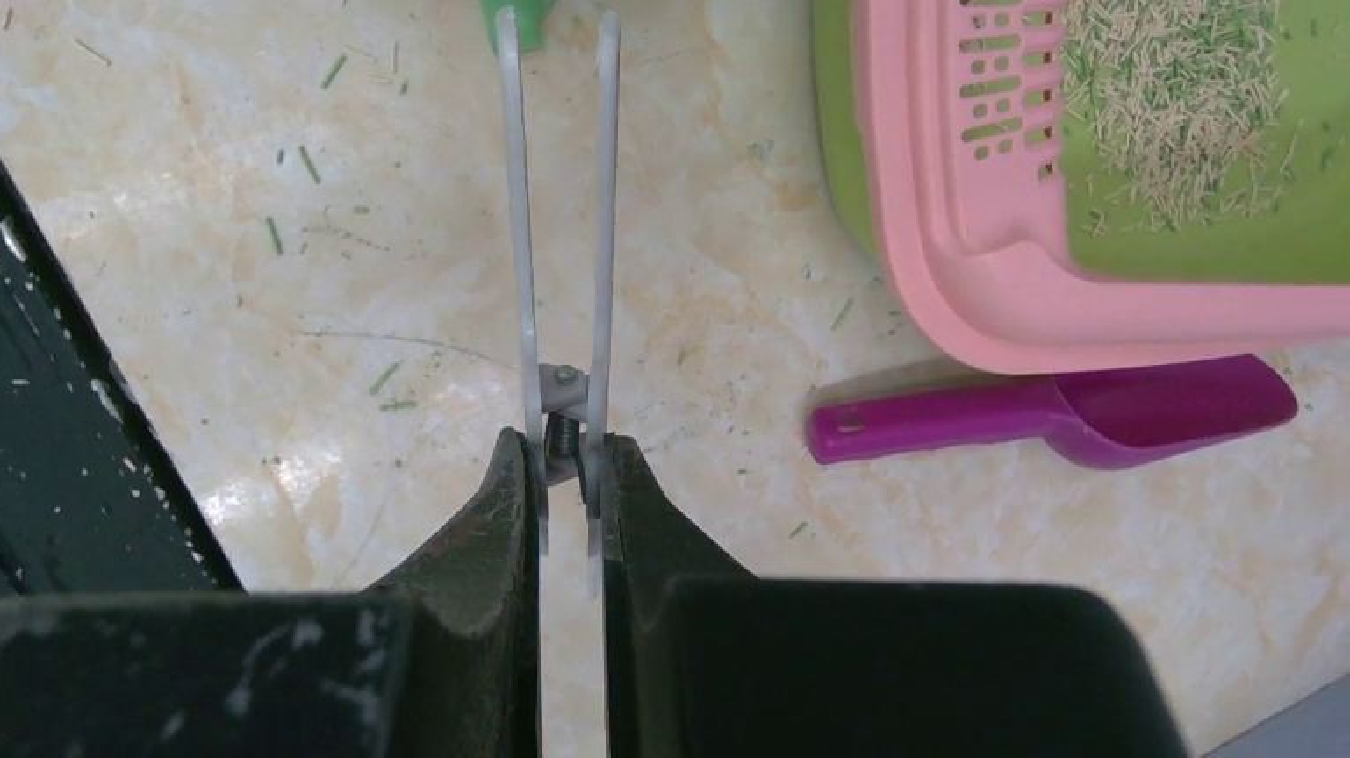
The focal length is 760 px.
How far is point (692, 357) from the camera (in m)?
0.334
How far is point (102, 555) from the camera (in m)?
0.290
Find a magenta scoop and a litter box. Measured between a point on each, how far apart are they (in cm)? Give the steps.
Magenta scoop: pixel (1119, 416), depth ≈ 34.6 cm
Litter box: pixel (1036, 297), depth ≈ 24.5 cm
Gap in the image plane ≈ 10.8 cm
Depth gap = 34.6 - 24.5 = 10.1 cm
Distance = sqrt(gap in the image plane^2 + depth gap^2) = sqrt(10.8^2 + 10.1^2) = 14.8 cm
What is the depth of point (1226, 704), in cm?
46.6
